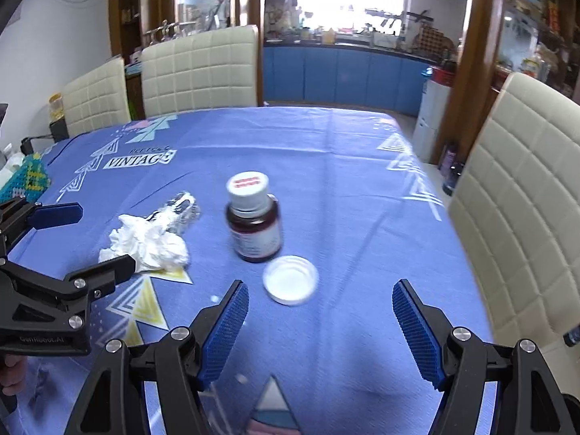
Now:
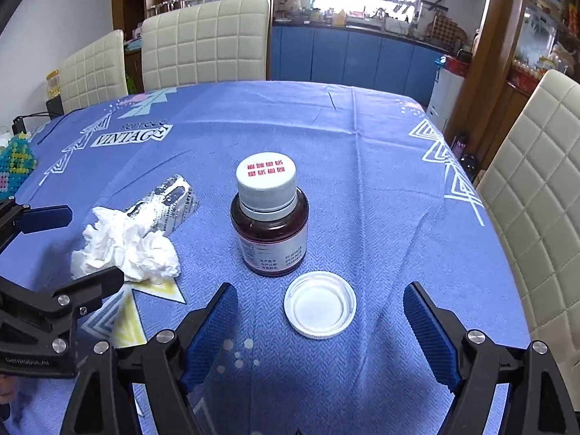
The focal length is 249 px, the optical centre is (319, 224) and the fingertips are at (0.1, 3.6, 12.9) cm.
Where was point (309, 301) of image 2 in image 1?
[282, 277]
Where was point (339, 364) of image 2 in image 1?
[306, 324]
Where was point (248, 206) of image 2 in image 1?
[236, 208]
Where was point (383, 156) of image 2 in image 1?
[351, 168]
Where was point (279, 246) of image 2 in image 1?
[259, 236]
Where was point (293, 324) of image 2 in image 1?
[270, 294]
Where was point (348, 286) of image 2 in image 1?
[313, 267]
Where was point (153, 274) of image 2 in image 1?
[168, 262]
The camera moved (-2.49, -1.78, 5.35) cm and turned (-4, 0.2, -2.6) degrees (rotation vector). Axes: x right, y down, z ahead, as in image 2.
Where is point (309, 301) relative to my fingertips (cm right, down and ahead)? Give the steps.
Match in image 1: (282, 277)
Lens distortion: small
With the camera's turn undone = (282, 277) rotated by (4, -0.2, 2.6) degrees = (280, 257)
Disparity in y = 257 - 301 = -44 px
Pixels from centre = 257 - 224 = 33 px
Depth = (focal length * move down - pixels from centre * move ahead) / disparity = (249 * (-1.78) - 33 * 5.35) / (-44) = (-443.22 - 176.55) / (-44) = -619.77 / (-44) = 14.1 cm
Right of the camera = (x - centre x) * depth / focal length = (309 - 319) * 14.1 / 249 = -0.6 cm
Down from the camera = (y - centre y) * depth / focal length = (301 - 224) * 14.1 / 249 = 4.4 cm
Offset = (right, down, depth) - fingertips = (-0.6, 4.4, 14.1) - (0.1, 3.6, 12.9) = (-0.7, 0.8, 1.2) cm
Would closing now pinch that exact spot? maybe
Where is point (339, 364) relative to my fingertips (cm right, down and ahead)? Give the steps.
Match in image 1: (306, 324)
Lens distortion: too large to triangulate
Estimated depth: about 12.4 cm
Right of the camera: about 1.1 cm
Down from the camera: about 7.9 cm
Offset = (right, down, depth) - fingertips = (1.1, 7.9, 12.4) - (0.1, 3.6, 12.9) = (1.0, 4.3, -0.5) cm
Would closing now pinch that exact spot? no
